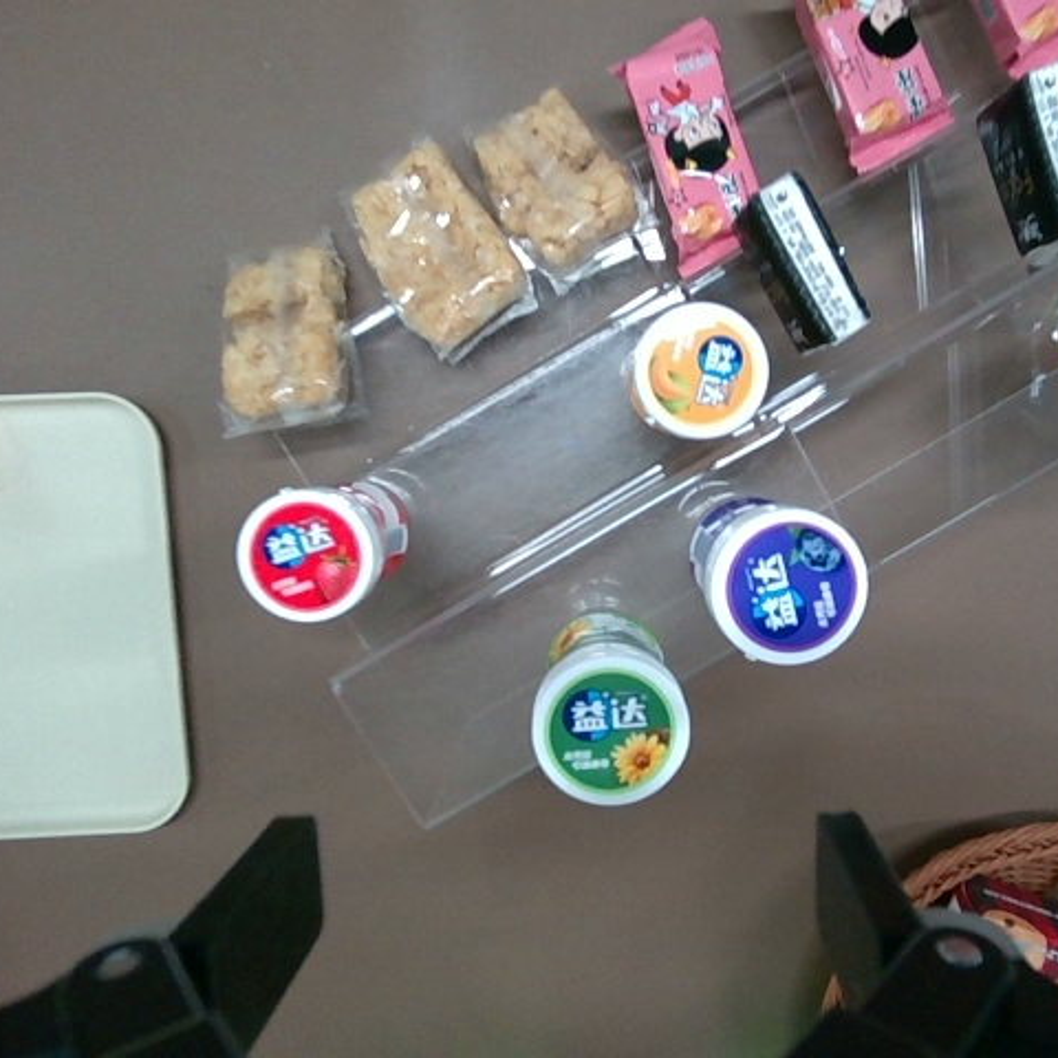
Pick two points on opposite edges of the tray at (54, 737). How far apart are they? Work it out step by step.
True size ≈ 26.8 cm
Edges: (36, 395), (52, 833)
Size in the image = sqrt((52 - 36)^2 + (833 - 395)^2) = 438 px
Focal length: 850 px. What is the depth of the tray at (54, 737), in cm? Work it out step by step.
Distance = focal length * true size / size in the image = 850 * 26.8 / 438 = 52.0 cm
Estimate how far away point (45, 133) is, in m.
0.48
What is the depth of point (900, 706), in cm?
53.6
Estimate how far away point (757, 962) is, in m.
0.55
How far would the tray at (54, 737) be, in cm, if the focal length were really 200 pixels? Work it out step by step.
Distance = focal length * true size / size in the image = 200 * 26.8 / 438 = 12.2 cm
